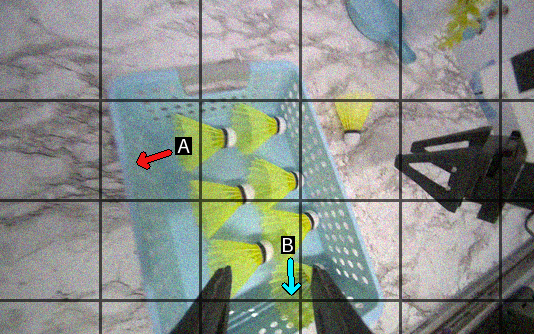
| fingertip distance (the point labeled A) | 175 mm. |
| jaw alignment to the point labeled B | Right: 28 mm and down: 145 mm. |
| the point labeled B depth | 234 mm. |
